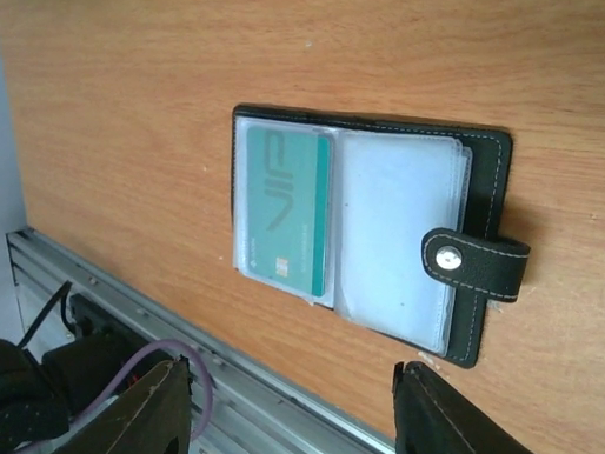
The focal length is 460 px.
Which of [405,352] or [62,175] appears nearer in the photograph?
[405,352]

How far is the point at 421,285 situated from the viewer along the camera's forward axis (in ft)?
0.67

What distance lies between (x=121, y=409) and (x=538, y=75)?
0.549ft

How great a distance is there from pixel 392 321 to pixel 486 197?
0.07m

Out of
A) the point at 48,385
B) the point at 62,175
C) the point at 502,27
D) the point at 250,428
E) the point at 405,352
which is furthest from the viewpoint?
the point at 62,175

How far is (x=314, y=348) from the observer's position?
0.900 feet

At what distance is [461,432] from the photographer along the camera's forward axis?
0.213ft

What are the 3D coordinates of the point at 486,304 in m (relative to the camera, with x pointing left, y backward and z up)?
(-0.077, -0.197, -0.032)

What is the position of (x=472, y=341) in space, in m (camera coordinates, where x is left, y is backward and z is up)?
(-0.073, -0.201, -0.049)

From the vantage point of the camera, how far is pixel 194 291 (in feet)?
1.14

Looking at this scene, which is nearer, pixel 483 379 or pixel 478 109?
pixel 478 109

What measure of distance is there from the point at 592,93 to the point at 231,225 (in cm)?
20.7

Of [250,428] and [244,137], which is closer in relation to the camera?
[244,137]

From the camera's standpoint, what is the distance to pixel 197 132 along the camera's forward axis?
0.985 ft

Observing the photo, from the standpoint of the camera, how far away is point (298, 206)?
0.791ft

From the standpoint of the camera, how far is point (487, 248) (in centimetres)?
16.8

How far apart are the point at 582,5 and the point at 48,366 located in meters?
0.43

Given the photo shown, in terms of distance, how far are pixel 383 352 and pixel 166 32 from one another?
0.785ft

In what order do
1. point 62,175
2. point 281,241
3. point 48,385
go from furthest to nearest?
point 62,175
point 48,385
point 281,241

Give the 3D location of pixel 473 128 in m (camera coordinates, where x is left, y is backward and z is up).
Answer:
(-0.066, -0.181, 0.038)

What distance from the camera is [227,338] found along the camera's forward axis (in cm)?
33.2

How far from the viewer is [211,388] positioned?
355mm

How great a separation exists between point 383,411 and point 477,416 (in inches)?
7.72
